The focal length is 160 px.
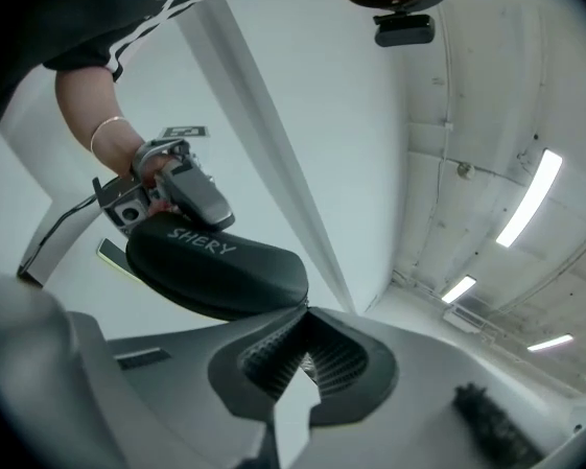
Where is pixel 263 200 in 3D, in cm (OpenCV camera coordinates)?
(-16.9, -19.6, 88.5)

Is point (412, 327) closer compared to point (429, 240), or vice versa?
point (429, 240)

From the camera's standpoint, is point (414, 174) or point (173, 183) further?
point (414, 174)

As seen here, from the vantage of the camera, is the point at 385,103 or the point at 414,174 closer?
the point at 385,103

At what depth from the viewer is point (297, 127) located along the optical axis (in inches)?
25.93

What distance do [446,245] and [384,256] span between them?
4.103 feet

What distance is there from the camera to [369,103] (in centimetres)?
85.7

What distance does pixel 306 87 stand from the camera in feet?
1.913

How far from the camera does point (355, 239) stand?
4.829ft

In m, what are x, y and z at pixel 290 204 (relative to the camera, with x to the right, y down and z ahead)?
(-0.015, -0.197, 1.014)

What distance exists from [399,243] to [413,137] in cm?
224.3

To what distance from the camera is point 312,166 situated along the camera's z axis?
810 millimetres

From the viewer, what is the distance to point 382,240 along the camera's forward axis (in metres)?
2.068

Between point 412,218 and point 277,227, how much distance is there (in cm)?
246.6

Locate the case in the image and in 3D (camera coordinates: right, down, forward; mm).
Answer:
(215, 263), at (-52, 20, 101)

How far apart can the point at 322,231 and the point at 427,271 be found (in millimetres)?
3464

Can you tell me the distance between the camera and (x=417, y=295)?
3.607m

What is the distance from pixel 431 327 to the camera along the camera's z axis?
9.569ft
